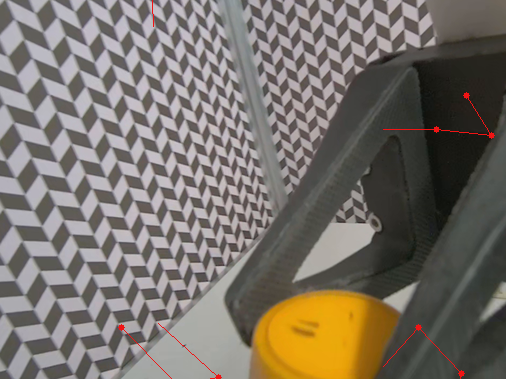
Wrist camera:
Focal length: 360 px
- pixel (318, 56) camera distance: 26.3 inches
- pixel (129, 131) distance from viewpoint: 21.8 inches
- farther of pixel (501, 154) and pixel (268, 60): pixel (268, 60)
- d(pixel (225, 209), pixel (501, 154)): 26.1 inches
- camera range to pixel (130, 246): 21.9 inches
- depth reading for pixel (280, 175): 32.3 inches
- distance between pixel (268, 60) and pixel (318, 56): 4.2 inches
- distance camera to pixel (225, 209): 28.2 inches
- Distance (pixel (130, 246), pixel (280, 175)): 14.8 inches
